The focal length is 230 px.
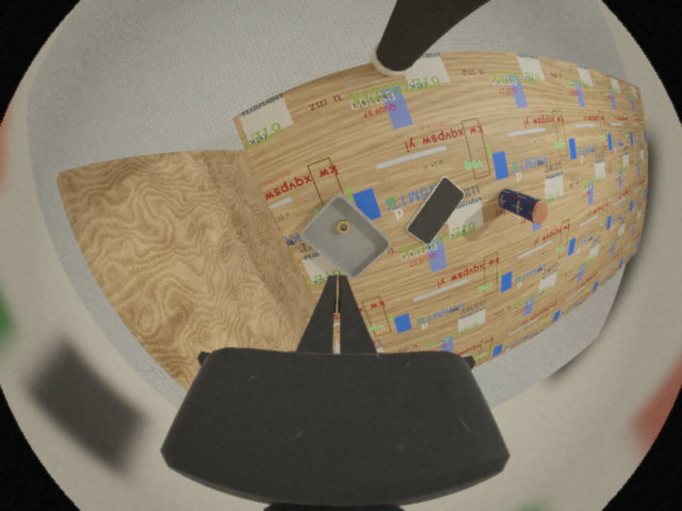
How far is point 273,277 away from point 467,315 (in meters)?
0.648

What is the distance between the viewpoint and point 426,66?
334 mm

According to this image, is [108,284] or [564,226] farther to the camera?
[564,226]

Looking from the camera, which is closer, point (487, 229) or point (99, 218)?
point (99, 218)

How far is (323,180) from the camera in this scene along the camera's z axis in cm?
44.3

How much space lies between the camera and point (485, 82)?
0.337 meters

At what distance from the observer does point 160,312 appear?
278 millimetres

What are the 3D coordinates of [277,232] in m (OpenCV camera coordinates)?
(-0.267, -0.097, 0.927)

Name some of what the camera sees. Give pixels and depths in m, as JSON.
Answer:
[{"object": "tray", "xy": [350, 244], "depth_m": 0.500}, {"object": "can", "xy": [523, 205], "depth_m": 0.364}, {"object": "phone", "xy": [435, 211], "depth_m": 0.464}]

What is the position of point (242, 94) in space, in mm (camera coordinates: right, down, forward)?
(-615, -1008, 1071)

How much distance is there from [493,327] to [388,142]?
0.689 m

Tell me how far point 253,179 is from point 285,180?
47.7cm

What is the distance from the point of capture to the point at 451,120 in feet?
1.264

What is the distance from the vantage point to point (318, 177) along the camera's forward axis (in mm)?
440

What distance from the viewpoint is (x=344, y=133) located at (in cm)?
40.3

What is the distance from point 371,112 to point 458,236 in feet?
1.139

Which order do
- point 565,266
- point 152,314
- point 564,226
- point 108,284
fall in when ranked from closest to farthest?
point 108,284 → point 152,314 → point 564,226 → point 565,266

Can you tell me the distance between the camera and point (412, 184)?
448 millimetres
